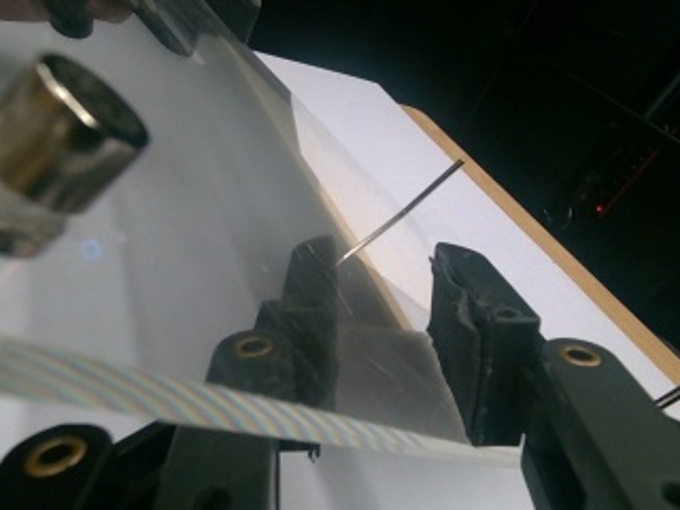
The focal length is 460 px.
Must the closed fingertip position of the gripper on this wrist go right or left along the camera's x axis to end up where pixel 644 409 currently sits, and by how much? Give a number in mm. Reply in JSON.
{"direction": "right", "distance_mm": 32}

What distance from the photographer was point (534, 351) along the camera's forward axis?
7.6cm

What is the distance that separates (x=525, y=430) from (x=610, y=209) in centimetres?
211.3

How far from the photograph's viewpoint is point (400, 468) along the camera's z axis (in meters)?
0.212

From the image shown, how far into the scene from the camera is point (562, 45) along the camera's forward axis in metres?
1.432

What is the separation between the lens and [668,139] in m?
1.017

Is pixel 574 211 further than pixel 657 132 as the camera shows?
Yes

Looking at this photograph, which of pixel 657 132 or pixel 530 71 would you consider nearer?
pixel 657 132

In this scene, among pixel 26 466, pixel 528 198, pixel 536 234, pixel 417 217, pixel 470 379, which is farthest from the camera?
pixel 528 198

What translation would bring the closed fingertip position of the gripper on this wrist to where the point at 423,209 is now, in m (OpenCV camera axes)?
(0.071, -0.051, 0.323)

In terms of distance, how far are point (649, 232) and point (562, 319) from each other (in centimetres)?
160.6

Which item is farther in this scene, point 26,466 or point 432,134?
point 432,134

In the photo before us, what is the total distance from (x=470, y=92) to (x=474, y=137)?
157 millimetres

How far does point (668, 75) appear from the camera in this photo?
67.34 inches

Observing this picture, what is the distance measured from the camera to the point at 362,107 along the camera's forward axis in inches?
23.14

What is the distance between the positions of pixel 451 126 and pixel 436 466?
1.455 meters

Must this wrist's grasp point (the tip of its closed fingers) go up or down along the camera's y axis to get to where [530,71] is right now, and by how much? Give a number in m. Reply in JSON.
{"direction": "up", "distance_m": 0.580}

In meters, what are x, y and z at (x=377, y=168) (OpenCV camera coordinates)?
(0.037, -0.085, 0.459)

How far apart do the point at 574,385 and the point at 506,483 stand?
198mm

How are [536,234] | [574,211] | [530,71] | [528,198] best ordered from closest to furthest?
[536,234]
[530,71]
[528,198]
[574,211]

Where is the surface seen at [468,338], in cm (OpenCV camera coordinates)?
(2.3, 1.5, 8.1)

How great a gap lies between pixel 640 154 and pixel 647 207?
227mm

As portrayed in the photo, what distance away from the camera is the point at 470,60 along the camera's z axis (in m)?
1.391

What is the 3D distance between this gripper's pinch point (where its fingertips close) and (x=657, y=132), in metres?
1.194

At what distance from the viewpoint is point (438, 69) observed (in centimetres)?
137.1

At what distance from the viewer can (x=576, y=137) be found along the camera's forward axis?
1.529m

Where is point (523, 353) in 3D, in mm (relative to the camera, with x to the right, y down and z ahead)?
(30, 16, 76)
